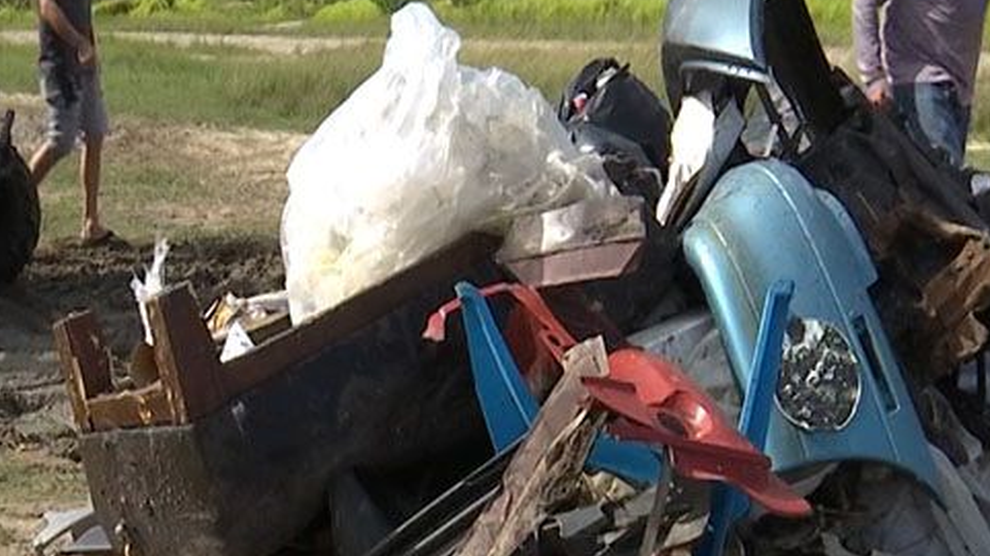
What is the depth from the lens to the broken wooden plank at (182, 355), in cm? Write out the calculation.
Edge pixels: (165, 290), (203, 417)
True size parallel to the image plane ≈ 28.7 cm
Size in the image = √((203 − 165)² + (417 − 290)²) = 133 px
Focal length ≈ 1580 px
Depth = focal length × true size ÷ size in the image = 1580 × 28.7 ÷ 133 = 340.9 cm
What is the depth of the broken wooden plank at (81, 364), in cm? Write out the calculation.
Edge pixels: (72, 312), (100, 430)
True size parallel to the image plane ≈ 30.1 cm
Size in the image = √((100 − 72)² + (430 − 312)²) = 121 px
Depth = focal length × true size ÷ size in the image = 1580 × 30.1 ÷ 121 = 393.0 cm
